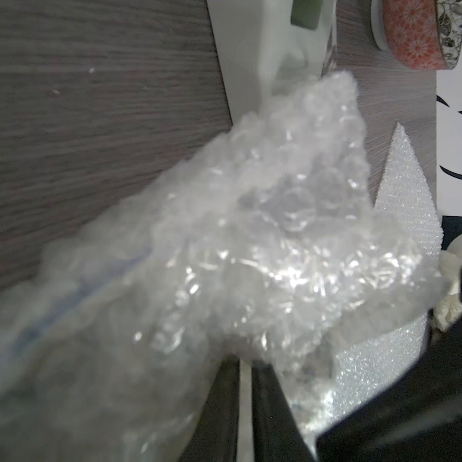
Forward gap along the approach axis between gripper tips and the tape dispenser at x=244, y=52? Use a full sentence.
The approach-axis offset between the TCP and the tape dispenser at x=244, y=52 is 7.1 cm.
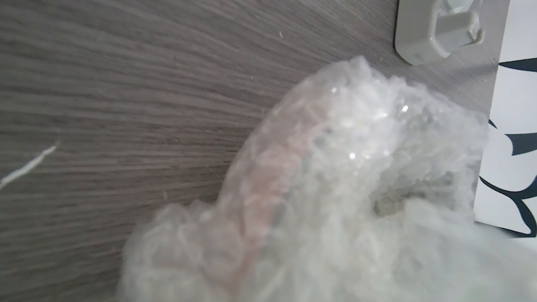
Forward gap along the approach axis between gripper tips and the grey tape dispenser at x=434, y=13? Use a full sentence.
The approach-axis offset between the TCP and the grey tape dispenser at x=434, y=13 is 12.3 cm.
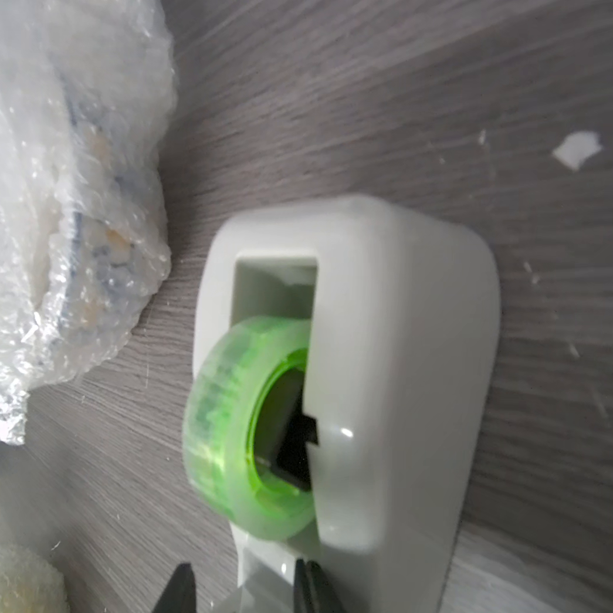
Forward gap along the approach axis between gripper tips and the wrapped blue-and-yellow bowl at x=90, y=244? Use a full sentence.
The approach-axis offset between the TCP and the wrapped blue-and-yellow bowl at x=90, y=244 is 7.7 cm.
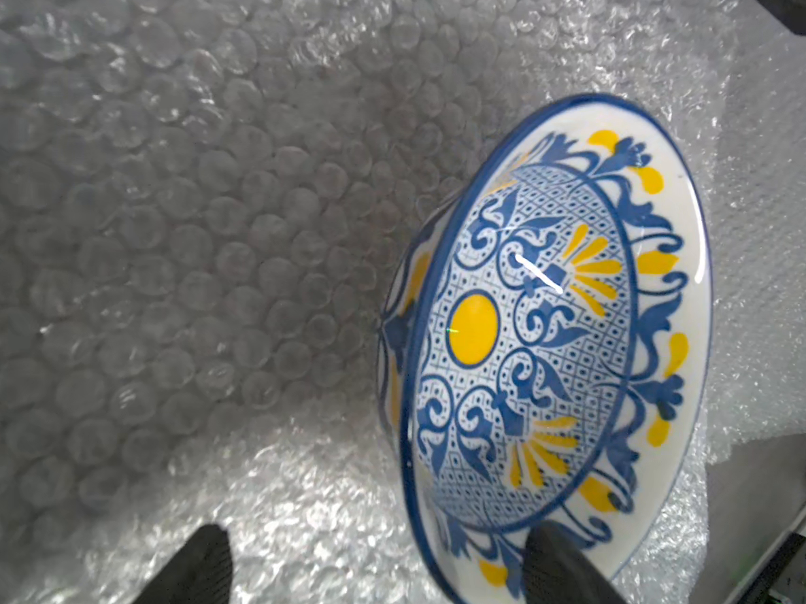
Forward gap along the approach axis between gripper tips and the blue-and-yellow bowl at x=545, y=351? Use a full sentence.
The approach-axis offset between the TCP and the blue-and-yellow bowl at x=545, y=351 is 6.9 cm.
